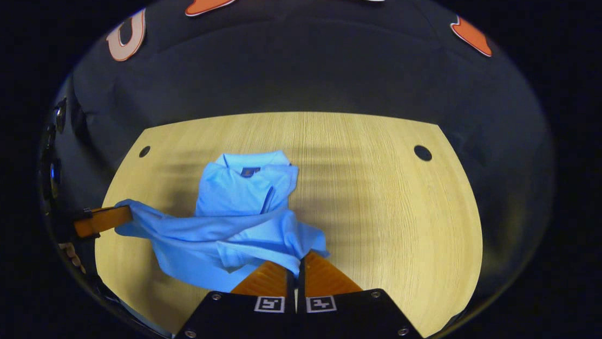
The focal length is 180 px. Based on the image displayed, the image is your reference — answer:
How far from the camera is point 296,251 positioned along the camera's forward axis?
122 mm

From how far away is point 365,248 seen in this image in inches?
9.80

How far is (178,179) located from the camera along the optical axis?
0.357 m

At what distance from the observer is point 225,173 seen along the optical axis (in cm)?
32.8

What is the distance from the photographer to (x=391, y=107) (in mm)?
415

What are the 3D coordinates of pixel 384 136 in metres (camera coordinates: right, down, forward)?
(0.225, -0.102, 0.421)

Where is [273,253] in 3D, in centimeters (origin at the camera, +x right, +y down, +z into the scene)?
(-2.1, 7.3, 11.8)

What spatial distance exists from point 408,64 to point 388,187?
32.3cm

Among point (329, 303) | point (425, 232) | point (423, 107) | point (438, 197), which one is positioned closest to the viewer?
point (329, 303)

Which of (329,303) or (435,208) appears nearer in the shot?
(329,303)

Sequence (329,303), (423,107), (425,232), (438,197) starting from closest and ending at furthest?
(329,303) → (425,232) → (438,197) → (423,107)

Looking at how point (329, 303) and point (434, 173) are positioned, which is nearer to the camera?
point (329, 303)

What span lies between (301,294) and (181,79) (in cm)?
54.5

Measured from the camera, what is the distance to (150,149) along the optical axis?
45.0 centimetres

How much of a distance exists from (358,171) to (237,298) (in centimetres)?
33.9

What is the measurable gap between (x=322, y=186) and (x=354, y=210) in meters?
0.083

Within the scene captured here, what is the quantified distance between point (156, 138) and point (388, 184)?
778 mm

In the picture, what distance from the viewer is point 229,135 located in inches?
17.99

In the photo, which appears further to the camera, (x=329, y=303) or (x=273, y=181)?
(x=273, y=181)

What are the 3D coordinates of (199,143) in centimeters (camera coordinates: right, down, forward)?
(-29.9, -9.0, 44.7)

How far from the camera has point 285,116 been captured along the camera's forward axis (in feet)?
1.623

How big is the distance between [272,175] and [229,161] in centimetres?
12.1

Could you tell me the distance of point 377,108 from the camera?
1.415 feet
